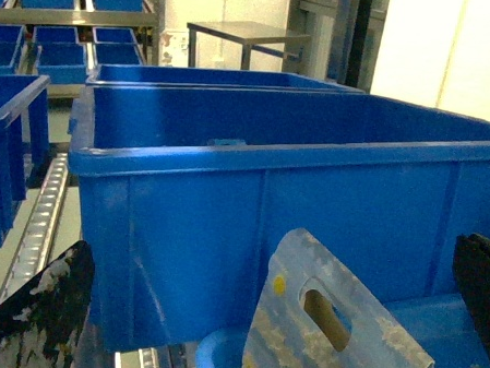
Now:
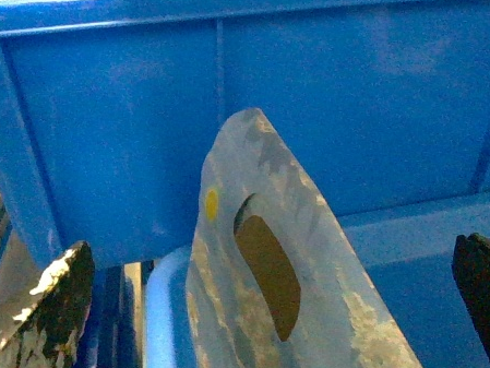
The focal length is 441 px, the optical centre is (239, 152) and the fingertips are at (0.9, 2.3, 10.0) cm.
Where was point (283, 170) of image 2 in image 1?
[329, 263]
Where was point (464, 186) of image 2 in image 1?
[419, 290]
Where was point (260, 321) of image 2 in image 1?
[322, 347]
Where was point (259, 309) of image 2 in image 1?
[320, 341]
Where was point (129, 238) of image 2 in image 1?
[179, 324]
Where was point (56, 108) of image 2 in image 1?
[153, 223]
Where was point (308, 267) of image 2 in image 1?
[353, 309]
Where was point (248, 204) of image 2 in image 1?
[307, 283]
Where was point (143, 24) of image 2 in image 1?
[222, 171]
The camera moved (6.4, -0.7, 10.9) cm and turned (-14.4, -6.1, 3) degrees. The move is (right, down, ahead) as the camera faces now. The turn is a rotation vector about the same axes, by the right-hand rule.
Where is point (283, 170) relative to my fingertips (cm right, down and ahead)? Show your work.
Same point in image 1: (329, 263)
Lens distortion: small
With the camera's turn undone = (329, 263) rotated by (14.4, 6.1, -3) degrees = (379, 145)
Shift in x = 379 − 283 = 96 px
Pixels from centre = 379 − 239 = 140 px
Depth = (focal length × move right − pixels from centre × move ahead) / shift = (441 × 6.4 − 140 × 10.9) / 96 = (2822.4 − 1526) / 96 = 1296.4 / 96 = 13.5 cm
Right of the camera = (x − centre x) × depth / focal length = (283 − 239) × 13.5 / 441 = 1.3 cm
Down from the camera = (y − centre y) × depth / focal length = (170 − 152) × 13.5 / 441 = 0.6 cm
Offset = (right, down, depth) − fingertips = (1.3, 0.6, 13.5) − (0.9, 2.3, 10.0) = (0.4, -1.7, 3.5) cm
Between the fingers? no
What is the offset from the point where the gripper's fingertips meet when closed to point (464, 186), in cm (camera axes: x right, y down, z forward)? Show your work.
Same point in image 1: (419, 290)
Lens distortion: small, but there's too little parallax to triangulate reliably
Estimated depth ≈ 32.0 cm
Right of the camera ≈ 16.5 cm
Down from the camera ≈ 2.5 cm
Offset = (right, down, depth) − fingertips = (16.5, 2.5, 32.0) − (0.9, 2.3, 10.0) = (15.6, 0.2, 22.0) cm
Between the fingers? no
